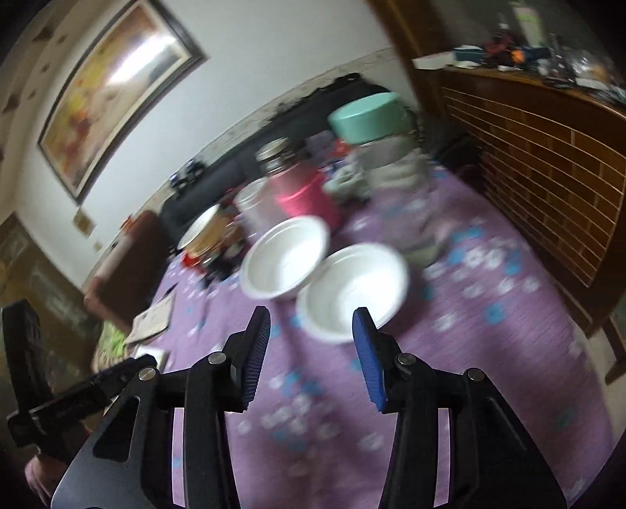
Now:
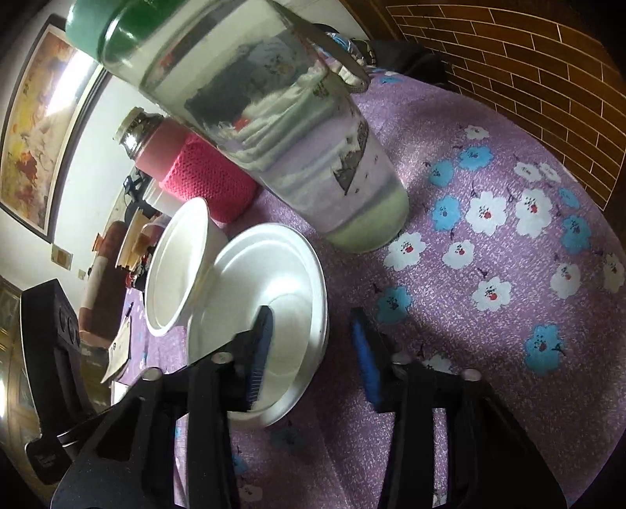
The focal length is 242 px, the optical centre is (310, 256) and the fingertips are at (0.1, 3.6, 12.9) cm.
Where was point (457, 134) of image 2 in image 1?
[470, 219]
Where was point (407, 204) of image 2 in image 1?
[436, 251]
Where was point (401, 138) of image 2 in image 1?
[440, 215]
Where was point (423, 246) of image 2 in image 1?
[441, 271]
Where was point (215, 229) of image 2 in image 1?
[329, 238]
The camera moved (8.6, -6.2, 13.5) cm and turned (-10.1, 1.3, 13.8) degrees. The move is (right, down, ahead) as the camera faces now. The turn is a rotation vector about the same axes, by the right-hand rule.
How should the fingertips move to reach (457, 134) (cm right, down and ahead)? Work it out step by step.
Same point in image 1: (470, 219)
Lens distortion: too large to triangulate
Estimated depth ≈ 12.9 cm
Right of the camera ≈ 10.2 cm
Down from the camera ≈ -8.5 cm
From the fingertips = (right, down, depth) − fingertips = (10.2, -8.5, 12.9) − (0.1, 3.6, 12.9) = (10.1, -12.1, 0.0) cm
Between the fingers? no
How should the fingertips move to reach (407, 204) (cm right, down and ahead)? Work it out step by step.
Same point in image 1: (436, 251)
Lens distortion: too large to triangulate
Estimated depth ≈ 13.4 cm
Right of the camera ≈ 5.8 cm
Down from the camera ≈ -3.1 cm
From the fingertips = (right, down, depth) − fingertips = (5.8, -3.1, 13.4) − (0.1, 3.6, 12.9) = (5.7, -6.7, 0.5) cm
Between the fingers? no
